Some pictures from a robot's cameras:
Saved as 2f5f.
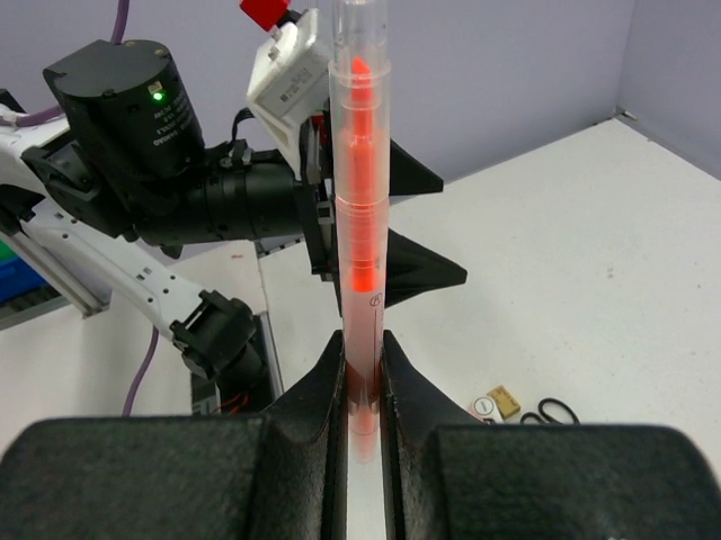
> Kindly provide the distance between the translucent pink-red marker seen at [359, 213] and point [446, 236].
0.631 m
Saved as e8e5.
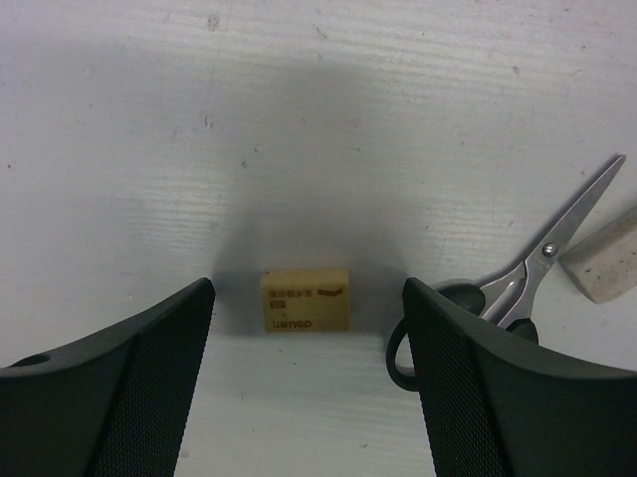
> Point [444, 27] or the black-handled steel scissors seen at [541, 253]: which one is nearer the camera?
point [444, 27]
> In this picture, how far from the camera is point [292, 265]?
0.149 m
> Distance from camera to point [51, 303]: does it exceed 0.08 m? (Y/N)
Y
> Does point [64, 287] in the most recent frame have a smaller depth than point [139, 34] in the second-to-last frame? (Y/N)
Y
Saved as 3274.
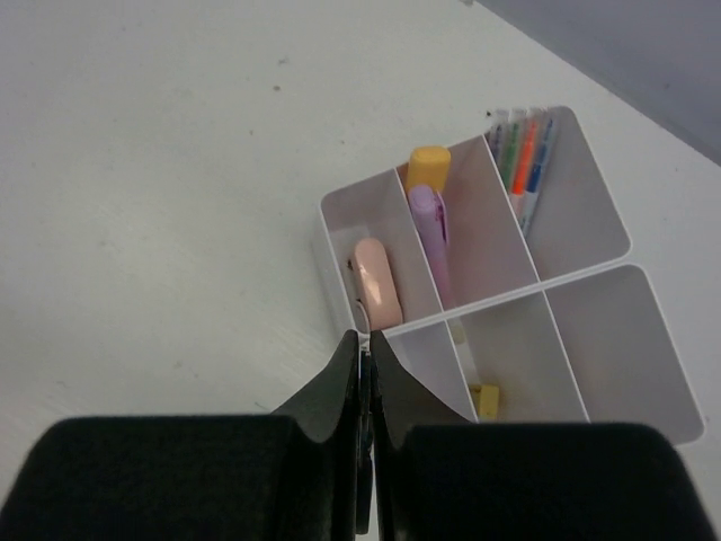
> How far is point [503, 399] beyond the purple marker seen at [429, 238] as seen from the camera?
0.048 m
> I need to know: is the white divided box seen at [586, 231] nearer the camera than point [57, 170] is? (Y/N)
Y
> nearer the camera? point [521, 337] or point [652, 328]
point [652, 328]
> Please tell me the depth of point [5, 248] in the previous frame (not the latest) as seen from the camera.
0.150 m
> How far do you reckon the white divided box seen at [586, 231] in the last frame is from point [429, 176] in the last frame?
0.099 m
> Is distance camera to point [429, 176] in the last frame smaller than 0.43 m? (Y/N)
Y
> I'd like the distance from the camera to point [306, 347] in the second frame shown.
0.161 m
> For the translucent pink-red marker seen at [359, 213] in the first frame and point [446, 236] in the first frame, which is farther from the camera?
point [446, 236] in the first frame
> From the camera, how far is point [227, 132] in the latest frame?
0.348 m
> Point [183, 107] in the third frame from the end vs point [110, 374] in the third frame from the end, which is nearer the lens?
point [183, 107] in the third frame from the end
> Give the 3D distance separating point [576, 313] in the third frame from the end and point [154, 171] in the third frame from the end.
0.503 m
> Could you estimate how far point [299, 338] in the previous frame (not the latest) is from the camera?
0.160 m
